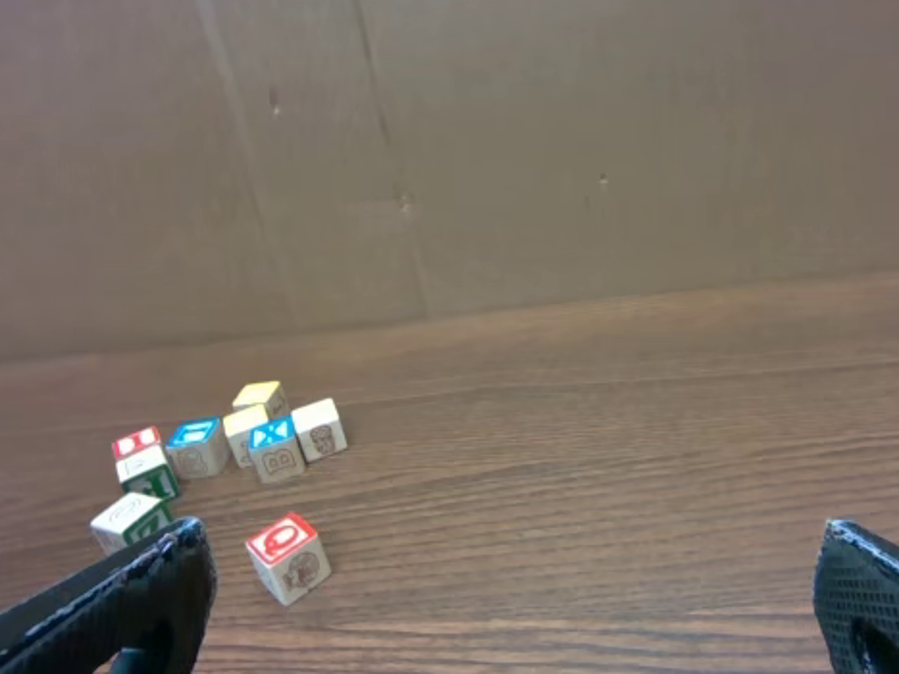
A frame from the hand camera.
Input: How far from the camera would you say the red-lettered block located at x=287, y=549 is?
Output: Around 13.1 in
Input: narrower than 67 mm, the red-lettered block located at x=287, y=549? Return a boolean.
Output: True
